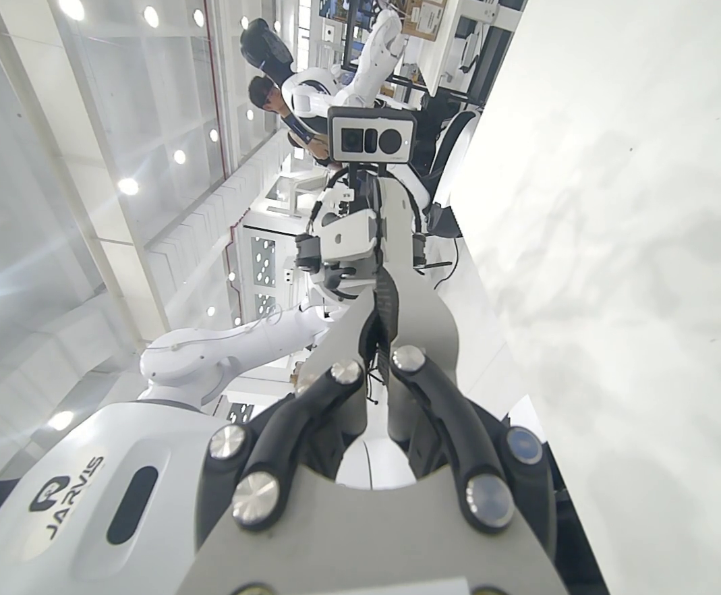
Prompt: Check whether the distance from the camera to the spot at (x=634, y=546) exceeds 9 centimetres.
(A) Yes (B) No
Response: (A)

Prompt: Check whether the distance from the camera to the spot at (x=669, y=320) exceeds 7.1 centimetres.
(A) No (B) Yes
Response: (B)

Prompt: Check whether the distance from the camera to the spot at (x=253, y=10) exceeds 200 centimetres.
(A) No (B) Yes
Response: (B)

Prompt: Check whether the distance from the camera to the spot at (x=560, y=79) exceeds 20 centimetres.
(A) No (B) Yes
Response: (B)

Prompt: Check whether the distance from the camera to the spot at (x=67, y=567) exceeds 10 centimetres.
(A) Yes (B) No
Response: (A)

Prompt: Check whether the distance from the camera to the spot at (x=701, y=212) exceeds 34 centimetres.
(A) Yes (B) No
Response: (B)

